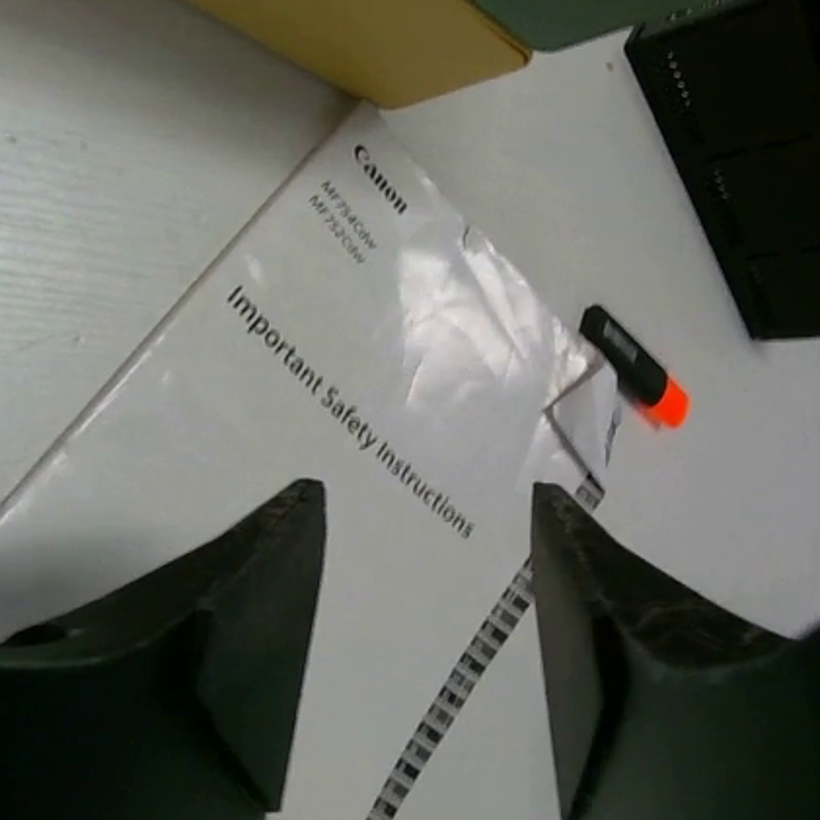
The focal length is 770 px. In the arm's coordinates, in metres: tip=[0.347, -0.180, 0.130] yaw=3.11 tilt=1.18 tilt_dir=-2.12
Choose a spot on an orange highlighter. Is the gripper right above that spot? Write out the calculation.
Orange highlighter: at (665, 404)
Going straight down, the gripper lands at: (136, 481)
Error right in the image ≈ 0.309 m
Error up in the image ≈ 0.037 m
Image right, in the arm's axes = (cos(yaw), sin(yaw)) = (cos(3.11), sin(3.11)) = (-1.000, 0.032)
Image up, in the arm's axes = (-sin(yaw), cos(yaw)) = (-0.032, -1.000)
Move = error right * image right + error up * image up = 0.309 * (-1.000, 0.032) + 0.037 * (-0.032, -1.000) = (-0.310, -0.027) m
New position = tip + move = (0.347, -0.180) + (-0.310, -0.027) = (0.037, -0.207) m
Distance to move = sqrt((-0.310)^2 + (-0.027)^2) = 0.311 m
Lined up (within 0.02 m)? 0.311 >= 0.02, so no
